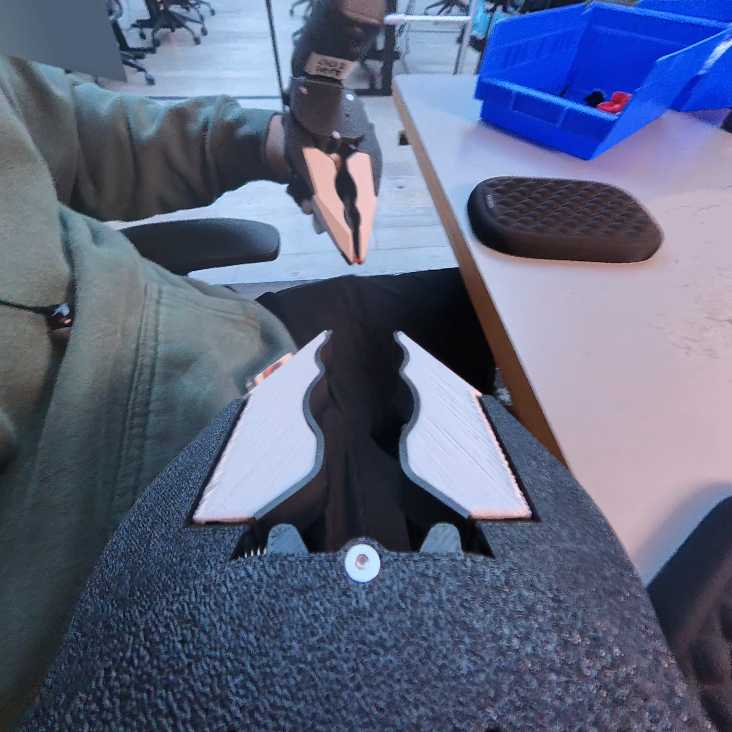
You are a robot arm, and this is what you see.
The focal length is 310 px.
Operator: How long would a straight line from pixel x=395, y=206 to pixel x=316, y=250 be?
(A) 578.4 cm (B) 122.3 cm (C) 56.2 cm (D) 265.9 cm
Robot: C
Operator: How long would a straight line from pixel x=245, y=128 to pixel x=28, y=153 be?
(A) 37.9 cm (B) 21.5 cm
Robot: B
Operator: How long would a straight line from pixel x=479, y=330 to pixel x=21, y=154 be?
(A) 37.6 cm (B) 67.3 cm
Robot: A
